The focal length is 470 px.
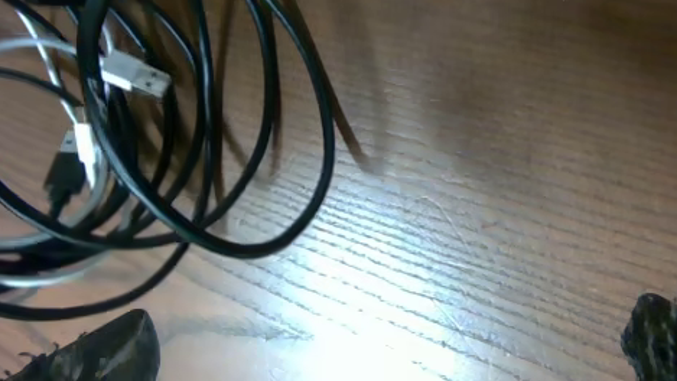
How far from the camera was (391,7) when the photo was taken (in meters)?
0.175

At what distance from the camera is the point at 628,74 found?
15.2 cm

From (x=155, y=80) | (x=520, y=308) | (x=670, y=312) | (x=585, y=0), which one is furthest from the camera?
(x=155, y=80)

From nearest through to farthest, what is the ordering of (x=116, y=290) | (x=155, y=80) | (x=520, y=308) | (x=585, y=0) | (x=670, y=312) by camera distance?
(x=670, y=312) → (x=585, y=0) → (x=520, y=308) → (x=155, y=80) → (x=116, y=290)

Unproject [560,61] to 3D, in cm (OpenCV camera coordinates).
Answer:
(7.9, -4.6, 15.8)

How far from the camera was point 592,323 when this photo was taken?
171mm

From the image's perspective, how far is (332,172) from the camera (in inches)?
7.67

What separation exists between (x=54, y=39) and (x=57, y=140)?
0.048 metres

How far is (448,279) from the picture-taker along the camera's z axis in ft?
0.612

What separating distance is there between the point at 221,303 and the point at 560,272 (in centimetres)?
15.0

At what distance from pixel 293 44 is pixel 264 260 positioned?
0.094 metres

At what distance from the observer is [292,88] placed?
0.194m

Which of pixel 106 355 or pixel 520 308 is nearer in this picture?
pixel 106 355

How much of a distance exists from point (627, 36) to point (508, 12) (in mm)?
41

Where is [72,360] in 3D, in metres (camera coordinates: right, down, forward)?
(-0.041, 0.026, 0.077)

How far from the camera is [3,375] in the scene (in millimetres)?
283

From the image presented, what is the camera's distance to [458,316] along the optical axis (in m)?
0.188

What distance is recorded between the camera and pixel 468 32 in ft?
0.549

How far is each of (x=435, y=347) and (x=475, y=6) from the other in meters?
0.136

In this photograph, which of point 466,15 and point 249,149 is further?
point 249,149

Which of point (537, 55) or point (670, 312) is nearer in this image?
point (670, 312)

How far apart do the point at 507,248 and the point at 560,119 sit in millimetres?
53

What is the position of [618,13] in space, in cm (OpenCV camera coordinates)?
(9.6, -6.1, 15.0)
